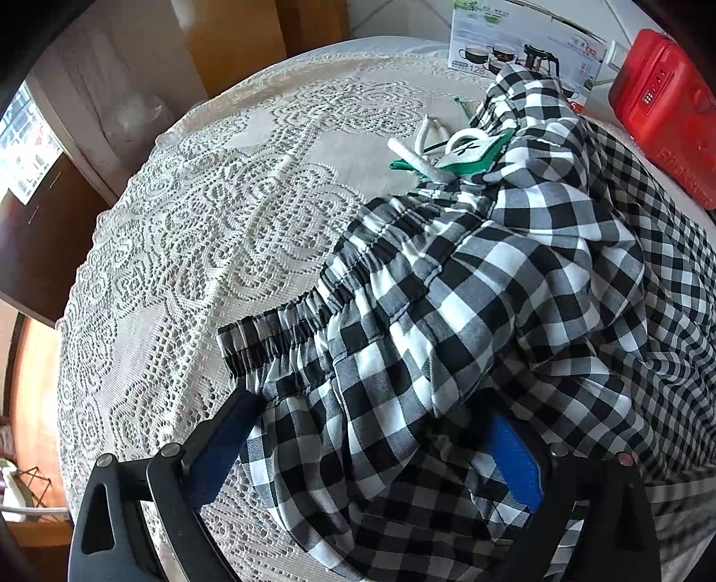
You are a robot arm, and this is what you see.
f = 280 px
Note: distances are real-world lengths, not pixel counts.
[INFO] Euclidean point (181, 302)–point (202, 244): 3.8 cm
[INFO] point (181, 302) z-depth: 12.6 cm
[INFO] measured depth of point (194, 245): 14.2 cm
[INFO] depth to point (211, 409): 10.5 cm
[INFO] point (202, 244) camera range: 14.1 cm
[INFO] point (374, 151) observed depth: 16.6 cm
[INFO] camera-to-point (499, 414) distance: 8.1 cm
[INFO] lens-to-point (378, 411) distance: 8.2 cm
